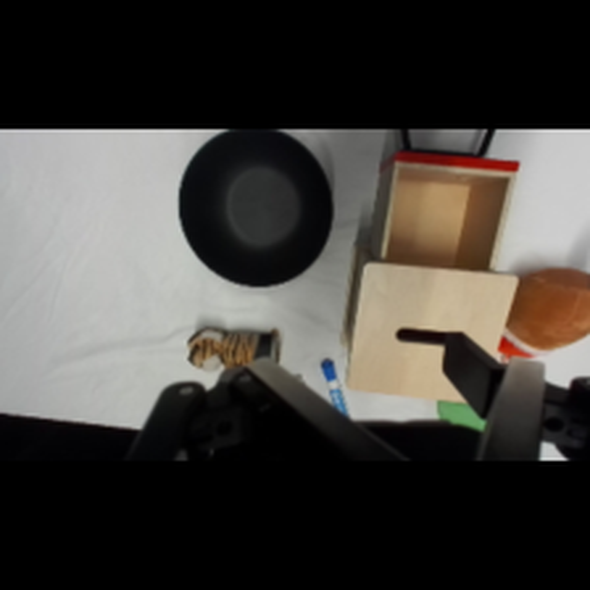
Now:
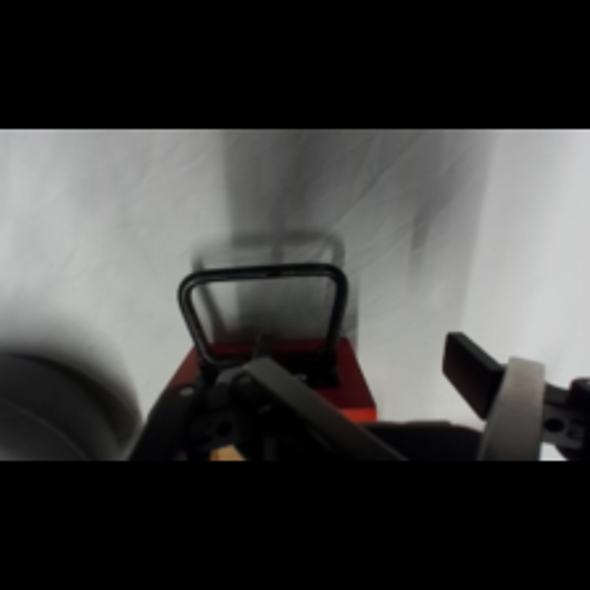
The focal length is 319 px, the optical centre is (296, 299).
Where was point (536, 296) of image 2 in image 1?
out of view
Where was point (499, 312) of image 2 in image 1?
[569, 169]
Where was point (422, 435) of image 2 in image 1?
on the gripper
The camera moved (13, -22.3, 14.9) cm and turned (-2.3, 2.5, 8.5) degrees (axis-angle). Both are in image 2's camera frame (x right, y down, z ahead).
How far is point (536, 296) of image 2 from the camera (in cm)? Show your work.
In image 1: out of view, so can't triangulate
Depth by eye ≈ 22.9 cm
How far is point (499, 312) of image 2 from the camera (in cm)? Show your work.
In image 1: (569, 169)
Lens distortion: small
Without the rotation = (569, 169) rotated by (2.3, -2.5, -8.5) degrees = (528, 121)
Shift in y = 121 - 312 = -191 px
Pixels from centre = 121 - 299 = -178 px
Depth = (focal length · move down - pixels from centre · move ahead) / shift = (319 · (-22.3) - (-178) · 14.9) / (-191) = (-7113.7 - (-2652.2)) / (-191) = -4461.5 / (-191) = 23.4 cm
